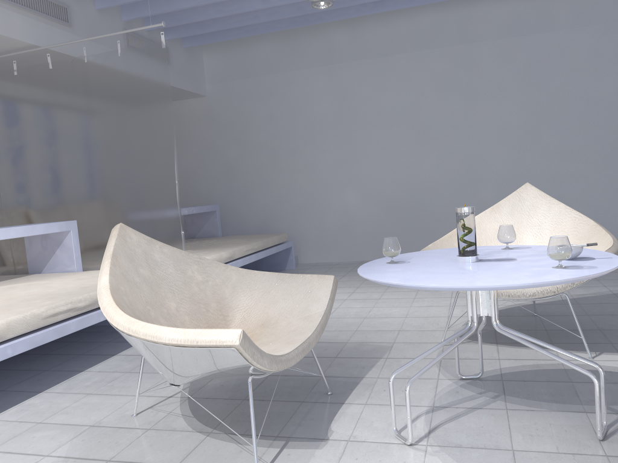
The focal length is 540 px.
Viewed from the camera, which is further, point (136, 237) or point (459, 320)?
point (459, 320)

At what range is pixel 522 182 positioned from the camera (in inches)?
209

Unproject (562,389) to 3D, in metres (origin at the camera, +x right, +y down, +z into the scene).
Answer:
(0.95, 0.59, 2.00)

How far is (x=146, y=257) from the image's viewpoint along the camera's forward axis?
2.04 meters

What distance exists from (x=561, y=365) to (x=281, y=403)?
46.4 inches

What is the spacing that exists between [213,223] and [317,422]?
163 inches

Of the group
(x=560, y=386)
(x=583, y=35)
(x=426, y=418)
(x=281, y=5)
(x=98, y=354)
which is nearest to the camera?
(x=426, y=418)

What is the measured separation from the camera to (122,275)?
1.84 meters

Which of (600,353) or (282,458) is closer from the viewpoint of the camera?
(282,458)

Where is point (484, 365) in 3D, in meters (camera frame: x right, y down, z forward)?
(0.76, 0.58, 2.32)

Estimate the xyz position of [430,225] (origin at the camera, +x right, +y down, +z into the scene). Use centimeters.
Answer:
(127, -6, 562)

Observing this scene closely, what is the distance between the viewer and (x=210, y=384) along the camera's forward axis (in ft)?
7.80

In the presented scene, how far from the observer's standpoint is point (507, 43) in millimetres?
5229

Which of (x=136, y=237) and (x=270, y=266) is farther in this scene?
(x=270, y=266)

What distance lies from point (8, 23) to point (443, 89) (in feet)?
12.6

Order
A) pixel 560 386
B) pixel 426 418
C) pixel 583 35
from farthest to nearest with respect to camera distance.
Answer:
pixel 583 35, pixel 560 386, pixel 426 418

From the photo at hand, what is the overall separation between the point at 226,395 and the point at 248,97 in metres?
4.43

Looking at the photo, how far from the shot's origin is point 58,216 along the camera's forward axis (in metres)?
3.85

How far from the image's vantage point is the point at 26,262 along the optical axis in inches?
155

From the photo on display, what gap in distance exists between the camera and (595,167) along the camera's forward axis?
16.8 feet

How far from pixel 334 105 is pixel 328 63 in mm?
456

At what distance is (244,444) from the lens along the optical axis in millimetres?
1781

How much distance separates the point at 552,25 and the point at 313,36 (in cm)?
237
